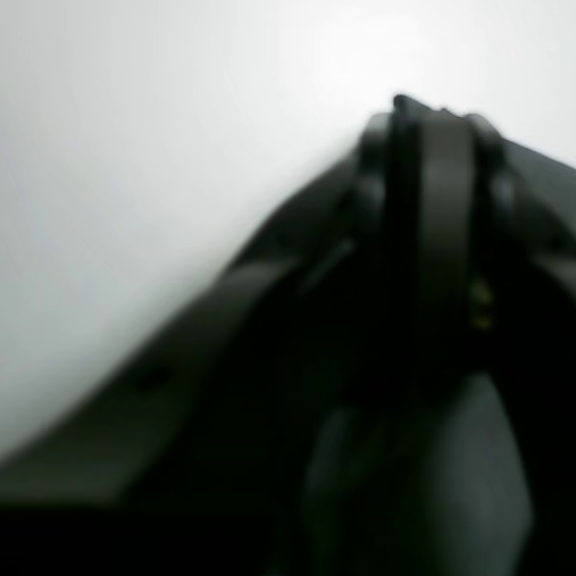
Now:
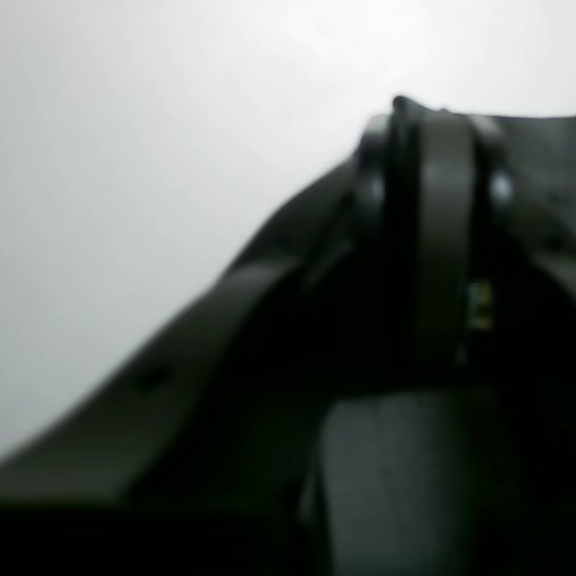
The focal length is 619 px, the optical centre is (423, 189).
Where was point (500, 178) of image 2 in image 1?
on the gripper
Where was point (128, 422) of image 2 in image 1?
on the gripper
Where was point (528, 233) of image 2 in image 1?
on the gripper
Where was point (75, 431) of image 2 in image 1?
on the gripper
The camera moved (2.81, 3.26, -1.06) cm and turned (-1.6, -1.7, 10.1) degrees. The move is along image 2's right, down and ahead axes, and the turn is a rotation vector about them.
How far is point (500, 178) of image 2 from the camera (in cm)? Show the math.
In image 1: it moves with the camera, so can't triangulate
Estimated depth ≈ 9.8 cm
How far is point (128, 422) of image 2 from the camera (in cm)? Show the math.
In image 1: it moves with the camera, so can't triangulate
Estimated depth ≈ 5.7 cm
